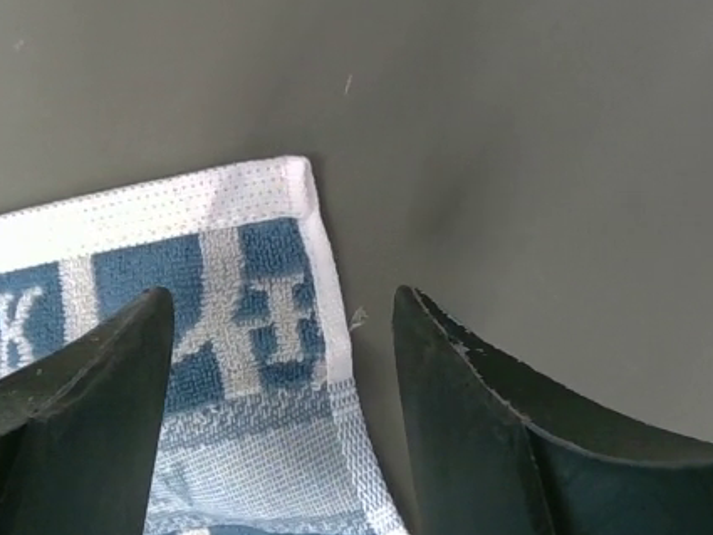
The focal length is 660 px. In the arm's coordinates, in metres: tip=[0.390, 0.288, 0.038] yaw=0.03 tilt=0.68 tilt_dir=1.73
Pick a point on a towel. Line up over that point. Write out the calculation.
Towel: at (270, 514)
Going straight down, the gripper lands at: (289, 280)
Gap right in the image ≈ -0.005 m
Gap up in the image ≈ -0.068 m
Image right, in the arm's axes = (cos(yaw), sin(yaw)) = (cos(0.03), sin(0.03)) = (1.000, 0.030)
Image up, in the arm's axes = (-sin(yaw), cos(yaw)) = (-0.030, 1.000)
Move = gap right × image right + gap up × image up = -0.005 × (1.000, 0.030) + (-0.068) × (-0.030, 1.000) = (-0.003, -0.068) m
New position = tip + move = (0.390, 0.288) + (-0.003, -0.068) = (0.387, 0.220) m
Distance to move = √((-0.003)² + (-0.068)²) = 0.068 m
Lined up to begin with (within 0.02 m)? 0.068 ≥ 0.02, so no
